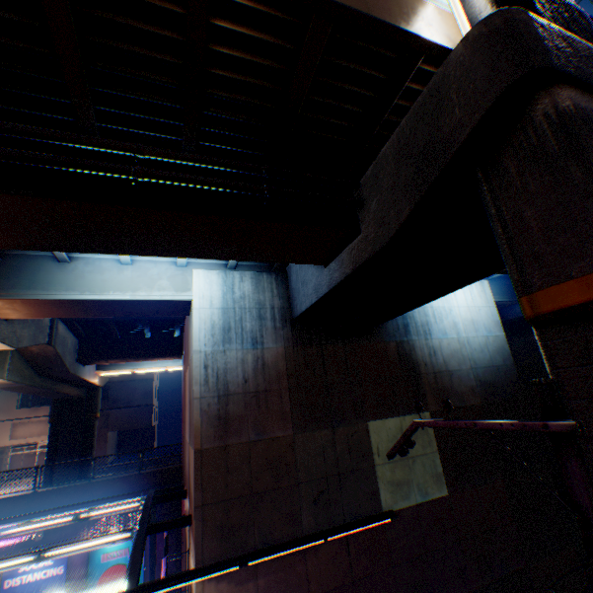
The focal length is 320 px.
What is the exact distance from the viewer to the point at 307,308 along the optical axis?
10.9 metres

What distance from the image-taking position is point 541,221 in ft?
14.5

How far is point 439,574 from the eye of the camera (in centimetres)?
1100

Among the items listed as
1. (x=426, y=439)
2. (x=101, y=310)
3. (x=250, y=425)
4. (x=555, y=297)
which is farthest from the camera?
(x=426, y=439)

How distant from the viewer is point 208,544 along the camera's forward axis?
9.11m

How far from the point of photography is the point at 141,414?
3760 centimetres

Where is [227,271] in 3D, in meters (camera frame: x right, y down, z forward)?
(-2.61, -0.95, 12.04)

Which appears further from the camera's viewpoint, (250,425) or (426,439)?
(426,439)

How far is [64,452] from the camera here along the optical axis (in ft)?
82.3

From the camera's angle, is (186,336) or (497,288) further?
(497,288)

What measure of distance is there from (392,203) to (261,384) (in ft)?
24.4

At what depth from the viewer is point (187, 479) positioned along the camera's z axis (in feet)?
43.5

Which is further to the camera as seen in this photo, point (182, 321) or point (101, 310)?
point (182, 321)

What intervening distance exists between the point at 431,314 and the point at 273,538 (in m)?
10.9

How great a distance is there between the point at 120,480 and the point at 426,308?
19.4 m

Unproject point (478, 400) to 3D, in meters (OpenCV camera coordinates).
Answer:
(8.21, 4.66, 14.12)

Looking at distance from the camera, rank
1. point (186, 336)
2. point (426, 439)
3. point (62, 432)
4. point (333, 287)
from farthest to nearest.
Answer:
point (62, 432)
point (186, 336)
point (426, 439)
point (333, 287)

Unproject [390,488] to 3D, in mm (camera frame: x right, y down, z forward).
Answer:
(3400, 6933, 11412)

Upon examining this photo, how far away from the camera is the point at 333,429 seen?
449 inches

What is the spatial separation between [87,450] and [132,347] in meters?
12.5

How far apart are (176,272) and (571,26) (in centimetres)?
1171

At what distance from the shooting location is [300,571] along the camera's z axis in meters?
9.64

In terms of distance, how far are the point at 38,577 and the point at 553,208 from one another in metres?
25.1
